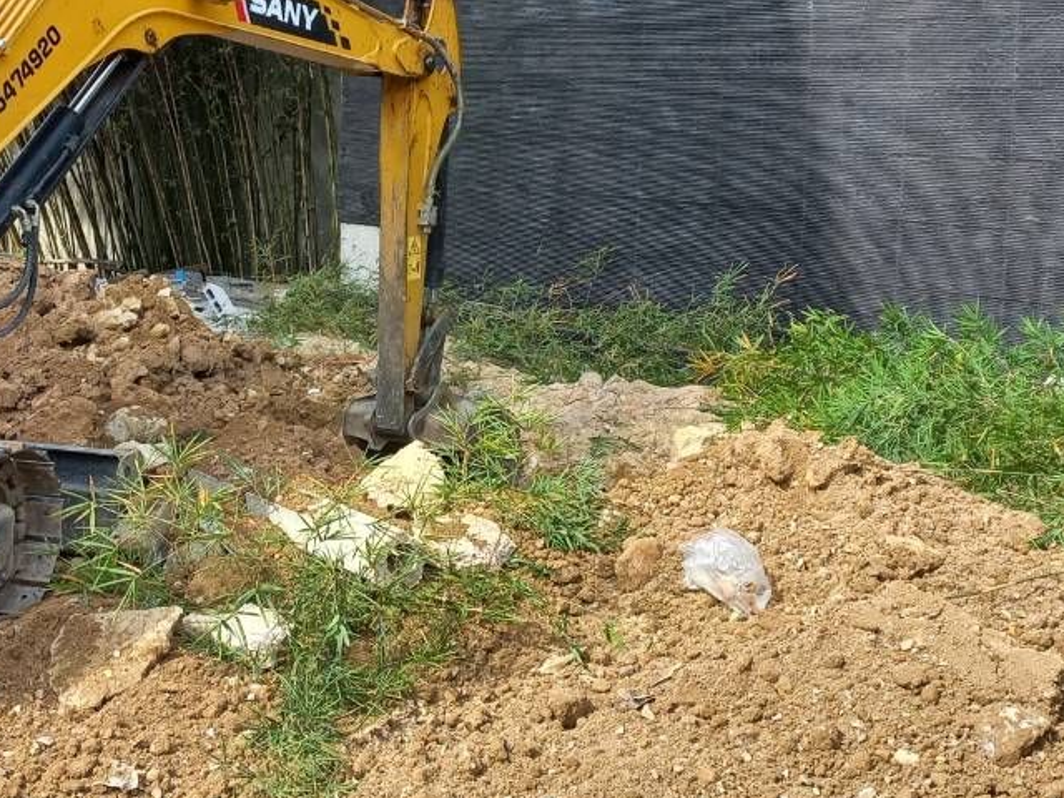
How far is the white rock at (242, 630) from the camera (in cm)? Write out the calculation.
Opposite edges: (185, 614), (287, 648)
Real size ≈ 23.9 cm
Size in the image = √((287 − 185)² + (648 − 614)²) = 108 px
Focal length ≈ 1790 px
Depth = focal length × real size ÷ size in the image = 1790 × 23.9 ÷ 108 = 396.1 cm
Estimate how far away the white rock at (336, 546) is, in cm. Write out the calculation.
Opposite edges: (266, 512), (397, 573)
Real size ≈ 34.3 cm
Size in the image = √((397 − 266)² + (573 − 512)²) = 145 px
Depth = focal length × real size ÷ size in the image = 1790 × 34.3 ÷ 145 = 423.4 cm
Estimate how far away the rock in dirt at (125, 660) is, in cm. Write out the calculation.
Opposite edges: (55, 688), (180, 608)
Real size ≈ 33.2 cm
Size in the image = √((180 − 55)² + (688 − 608)²) = 148 px
Depth = focal length × real size ÷ size in the image = 1790 × 33.2 ÷ 148 = 401.5 cm
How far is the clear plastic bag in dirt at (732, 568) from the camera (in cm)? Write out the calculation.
Opposite edges: (682, 576), (768, 576)
Real size ≈ 20.8 cm
Size in the image = 768 − 682 = 86 px
Depth = focal length × real size ÷ size in the image = 1790 × 20.8 ÷ 86 = 432.9 cm
